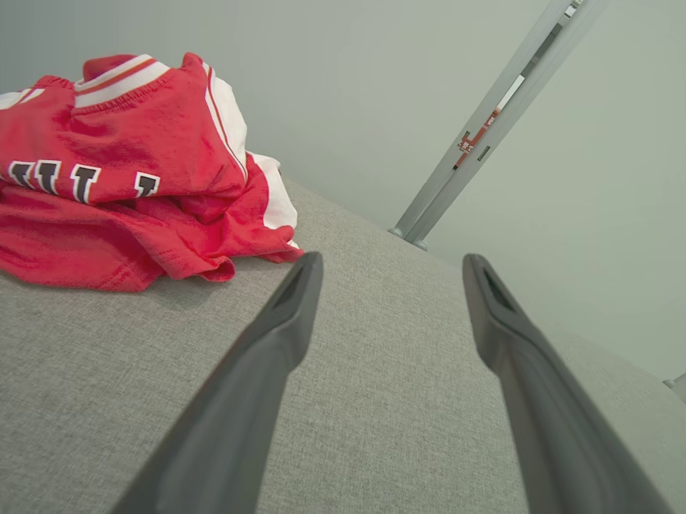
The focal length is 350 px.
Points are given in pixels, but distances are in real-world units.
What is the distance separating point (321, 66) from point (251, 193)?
44.6cm

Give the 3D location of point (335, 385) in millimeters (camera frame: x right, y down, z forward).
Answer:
(-5, 91, 249)

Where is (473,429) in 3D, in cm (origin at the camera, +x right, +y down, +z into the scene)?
(10.5, 13.9, 27.3)

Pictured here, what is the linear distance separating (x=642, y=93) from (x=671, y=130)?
0.108 metres

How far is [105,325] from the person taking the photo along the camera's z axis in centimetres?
21.4

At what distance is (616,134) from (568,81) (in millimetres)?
152

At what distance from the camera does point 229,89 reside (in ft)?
1.119

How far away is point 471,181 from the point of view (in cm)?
71.1

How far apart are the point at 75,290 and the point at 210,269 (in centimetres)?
7.6

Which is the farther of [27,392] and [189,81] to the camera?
[189,81]

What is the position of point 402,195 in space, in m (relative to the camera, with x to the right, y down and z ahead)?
(0.131, -0.134, 0.749)

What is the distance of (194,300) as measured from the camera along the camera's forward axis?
25.0cm

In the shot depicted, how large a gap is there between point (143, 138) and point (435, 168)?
1.930ft

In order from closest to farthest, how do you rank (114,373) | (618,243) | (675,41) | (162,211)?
1. (114,373)
2. (162,211)
3. (675,41)
4. (618,243)

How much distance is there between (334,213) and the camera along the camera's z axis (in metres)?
0.445

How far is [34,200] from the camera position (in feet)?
0.687

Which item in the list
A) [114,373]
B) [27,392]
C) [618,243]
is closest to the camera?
[27,392]

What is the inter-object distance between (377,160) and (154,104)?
53.0cm

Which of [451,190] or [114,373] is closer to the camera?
[114,373]

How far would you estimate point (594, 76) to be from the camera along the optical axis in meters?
0.572

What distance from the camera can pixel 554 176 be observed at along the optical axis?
67.7 cm

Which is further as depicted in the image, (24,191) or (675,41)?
(675,41)

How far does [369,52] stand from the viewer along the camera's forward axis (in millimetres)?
609
